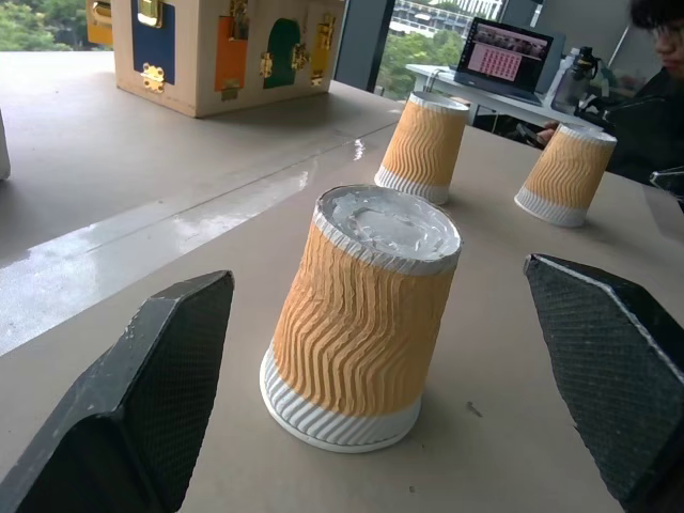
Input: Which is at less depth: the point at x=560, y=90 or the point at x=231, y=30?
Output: The point at x=231, y=30 sits closer.
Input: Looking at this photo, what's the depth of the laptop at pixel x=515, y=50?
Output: That's 55.5 inches.
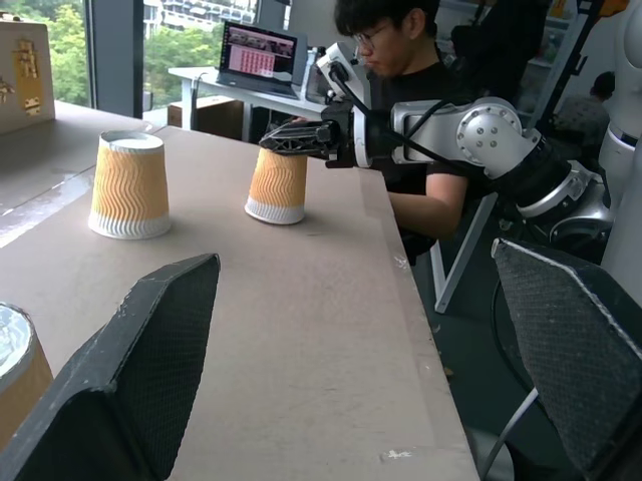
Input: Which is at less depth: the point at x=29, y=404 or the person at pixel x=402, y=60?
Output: The point at x=29, y=404 sits closer.
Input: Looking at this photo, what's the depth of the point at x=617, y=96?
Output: That's 11.6 inches.
